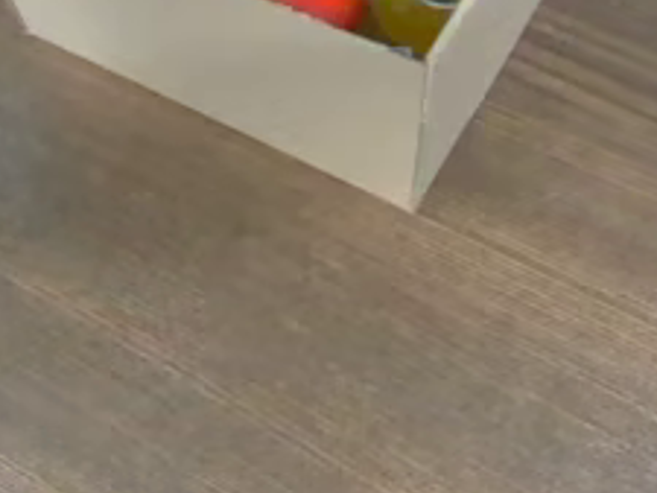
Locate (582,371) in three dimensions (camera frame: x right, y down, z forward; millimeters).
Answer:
(90, 46, 354)

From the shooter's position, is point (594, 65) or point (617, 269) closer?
point (617, 269)

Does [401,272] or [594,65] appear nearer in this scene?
[401,272]

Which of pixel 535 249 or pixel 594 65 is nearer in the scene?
pixel 535 249

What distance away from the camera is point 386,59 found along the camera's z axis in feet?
0.98

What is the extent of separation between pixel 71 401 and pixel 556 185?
20.5cm

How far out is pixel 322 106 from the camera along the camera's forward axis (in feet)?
1.13

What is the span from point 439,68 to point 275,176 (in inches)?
4.13

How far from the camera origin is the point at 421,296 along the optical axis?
0.37 metres

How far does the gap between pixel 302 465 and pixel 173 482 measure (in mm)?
48

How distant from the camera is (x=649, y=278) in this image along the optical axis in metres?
0.37

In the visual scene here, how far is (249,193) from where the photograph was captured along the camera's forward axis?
1.270 ft

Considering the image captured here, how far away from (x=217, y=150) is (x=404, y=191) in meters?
0.08

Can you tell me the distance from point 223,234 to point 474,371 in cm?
11.1

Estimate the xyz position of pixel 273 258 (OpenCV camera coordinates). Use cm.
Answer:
(-2.3, 0.5, 37.6)

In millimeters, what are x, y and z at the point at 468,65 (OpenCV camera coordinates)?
(47, -61, 343)

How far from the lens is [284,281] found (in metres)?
0.37

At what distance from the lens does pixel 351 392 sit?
0.35 metres

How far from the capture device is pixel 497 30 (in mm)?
363

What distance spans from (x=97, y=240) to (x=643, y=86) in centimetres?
22.4

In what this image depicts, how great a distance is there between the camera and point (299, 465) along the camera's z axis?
34.4 centimetres
